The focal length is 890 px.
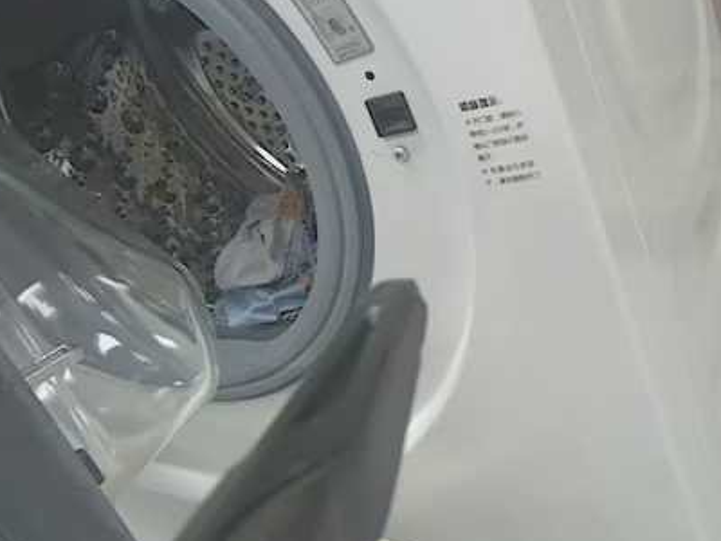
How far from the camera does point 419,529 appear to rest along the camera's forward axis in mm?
595

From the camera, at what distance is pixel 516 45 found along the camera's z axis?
1.301 feet

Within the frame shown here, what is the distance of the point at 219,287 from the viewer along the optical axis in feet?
2.379

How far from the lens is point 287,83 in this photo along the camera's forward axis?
1.558 feet

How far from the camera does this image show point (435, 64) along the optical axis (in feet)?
1.369

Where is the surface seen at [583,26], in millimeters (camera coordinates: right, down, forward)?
(110, -124, 434)

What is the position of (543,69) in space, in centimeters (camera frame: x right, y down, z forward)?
(8.1, -9.2, 39.7)

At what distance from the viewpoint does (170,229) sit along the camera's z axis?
0.755 m

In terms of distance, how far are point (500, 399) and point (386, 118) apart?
0.562ft

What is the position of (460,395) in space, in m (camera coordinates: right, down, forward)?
(0.057, 0.072, 0.523)

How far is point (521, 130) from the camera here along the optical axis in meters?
0.417

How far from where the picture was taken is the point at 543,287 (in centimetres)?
45.8

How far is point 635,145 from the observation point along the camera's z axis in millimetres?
485
